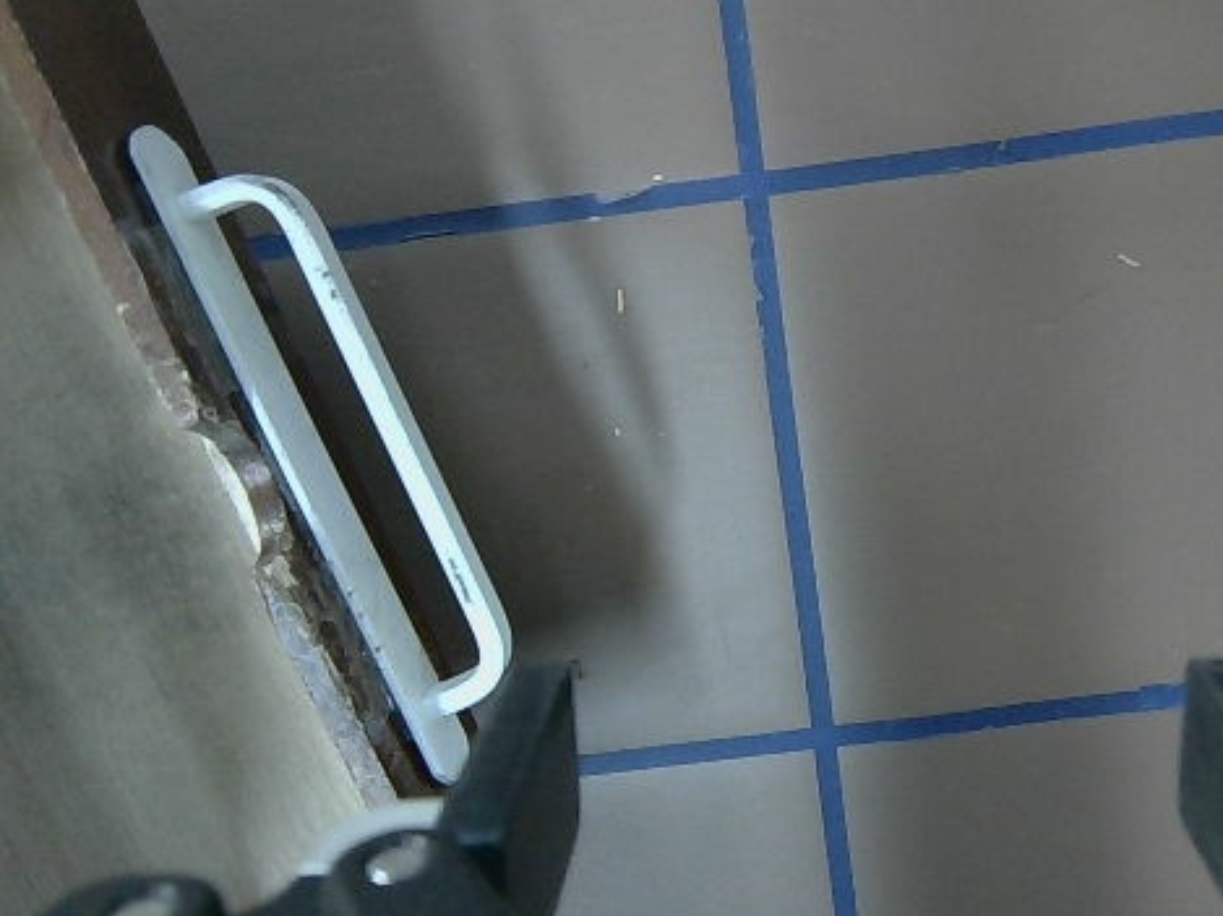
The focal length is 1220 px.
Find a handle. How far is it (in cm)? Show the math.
Pixel: (189, 204)
Edge pixels: (222, 180), (472, 702)
Span in the image = sqrt((472 - 222)**2 + (702 - 180)**2) = 579 px
True span ~ 16.5 cm
Depth = focal length * true span / span in the image = 1220 * 16.5 / 579 = 34.8 cm
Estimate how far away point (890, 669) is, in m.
0.517
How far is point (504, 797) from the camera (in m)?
0.118
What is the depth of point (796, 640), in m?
0.515
